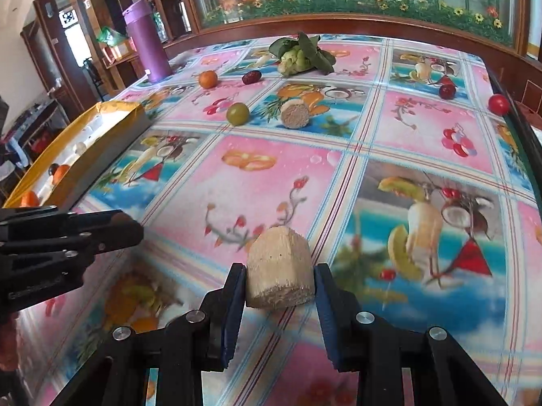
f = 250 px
Q: If the image were flipped left-to-right, on which side of the beige cut chunk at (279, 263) would the purple flask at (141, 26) be, right or left?
A: Right.
Q: With a depth crop keeping only points closer than some threshold, which of the purple flask or the green fruit at (237, 114) could be kept while the other is removed?
A: The green fruit.
Q: In a nearest-first ordering of the beige cut chunk and the green fruit at (237, 114) by distance from the camera, would placing the green fruit at (237, 114) second be correct or wrong?
A: Correct.
Q: If I'm facing the camera, should I look to my right or left of the purple flask to find the green fruit at (237, 114)?
A: Left.
Q: To get the purple flask sharp after focusing on the beige cut chunk, would the focus have to move farther out?
A: Yes.
